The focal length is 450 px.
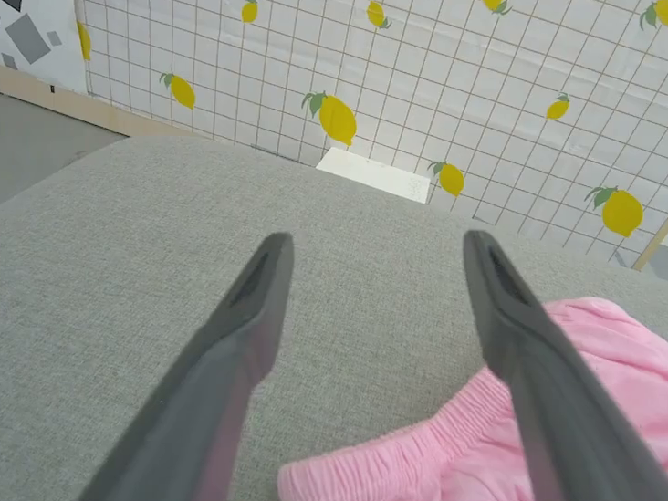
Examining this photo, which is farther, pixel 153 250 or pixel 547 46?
pixel 547 46

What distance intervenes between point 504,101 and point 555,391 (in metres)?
0.820

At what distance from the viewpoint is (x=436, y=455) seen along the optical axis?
19.4 centimetres

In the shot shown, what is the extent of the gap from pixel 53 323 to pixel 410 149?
0.753m

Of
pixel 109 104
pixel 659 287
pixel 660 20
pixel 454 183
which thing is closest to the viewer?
pixel 659 287

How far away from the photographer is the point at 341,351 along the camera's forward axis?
0.253 m

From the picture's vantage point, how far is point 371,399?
0.764 feet

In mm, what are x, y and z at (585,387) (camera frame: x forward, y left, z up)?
(70, -40, -22)

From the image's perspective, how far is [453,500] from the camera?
182mm

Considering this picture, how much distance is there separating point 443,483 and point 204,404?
0.151 m

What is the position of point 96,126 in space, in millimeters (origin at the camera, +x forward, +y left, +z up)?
(1085, 573, 301)

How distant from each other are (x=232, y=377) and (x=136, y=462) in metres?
0.020

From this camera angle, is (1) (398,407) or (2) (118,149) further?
(2) (118,149)

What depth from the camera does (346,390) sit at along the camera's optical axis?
0.235m

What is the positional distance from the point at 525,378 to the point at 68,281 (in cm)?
26.8

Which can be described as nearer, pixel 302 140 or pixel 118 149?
pixel 118 149

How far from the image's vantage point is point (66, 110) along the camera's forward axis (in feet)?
3.532

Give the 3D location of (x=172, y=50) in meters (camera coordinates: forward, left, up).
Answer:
(0.906, 0.333, 0.412)

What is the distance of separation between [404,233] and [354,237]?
45 mm

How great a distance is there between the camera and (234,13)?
827mm

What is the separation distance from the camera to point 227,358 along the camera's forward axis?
0.081 m

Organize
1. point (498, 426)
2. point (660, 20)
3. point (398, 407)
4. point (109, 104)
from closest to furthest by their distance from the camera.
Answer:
point (498, 426), point (398, 407), point (660, 20), point (109, 104)

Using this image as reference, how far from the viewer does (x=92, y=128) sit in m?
1.079
